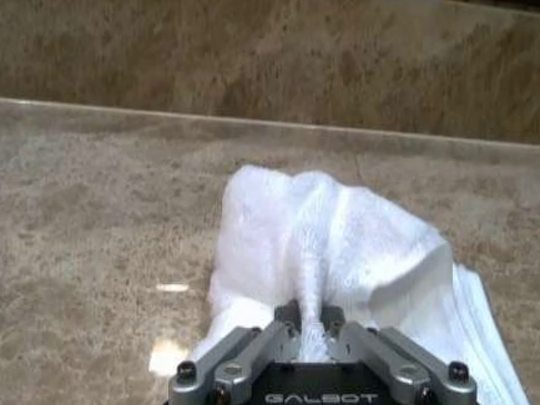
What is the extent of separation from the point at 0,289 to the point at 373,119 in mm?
375

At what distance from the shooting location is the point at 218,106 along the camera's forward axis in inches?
17.81

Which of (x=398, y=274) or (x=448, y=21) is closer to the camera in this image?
(x=398, y=274)

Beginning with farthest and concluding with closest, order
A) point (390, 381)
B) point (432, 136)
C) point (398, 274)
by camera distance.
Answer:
1. point (432, 136)
2. point (398, 274)
3. point (390, 381)

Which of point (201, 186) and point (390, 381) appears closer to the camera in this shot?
point (390, 381)

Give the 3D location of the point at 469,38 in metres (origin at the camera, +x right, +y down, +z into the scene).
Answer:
(0.225, -0.139, 0.439)

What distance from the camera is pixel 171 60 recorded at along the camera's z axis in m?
0.431

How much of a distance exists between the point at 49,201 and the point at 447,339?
28.9cm

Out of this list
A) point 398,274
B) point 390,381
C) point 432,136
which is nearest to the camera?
point 390,381

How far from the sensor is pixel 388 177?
0.401 meters

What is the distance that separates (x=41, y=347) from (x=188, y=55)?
0.273 metres

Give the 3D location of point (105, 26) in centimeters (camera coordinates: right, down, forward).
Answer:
(-16.7, -13.5, 41.5)

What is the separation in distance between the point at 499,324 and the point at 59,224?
0.313m

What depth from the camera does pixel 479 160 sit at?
44.9 centimetres

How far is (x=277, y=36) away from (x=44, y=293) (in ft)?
0.943

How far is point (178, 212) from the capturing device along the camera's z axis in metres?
0.324

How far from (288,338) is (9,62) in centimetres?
40.5

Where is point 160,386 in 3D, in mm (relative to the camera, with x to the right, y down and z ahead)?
(-56, 71, 213)

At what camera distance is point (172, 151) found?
15.57 inches

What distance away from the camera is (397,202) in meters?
0.369

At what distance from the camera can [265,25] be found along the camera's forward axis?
0.423 meters

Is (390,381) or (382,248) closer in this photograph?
(390,381)

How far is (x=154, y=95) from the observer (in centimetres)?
44.3
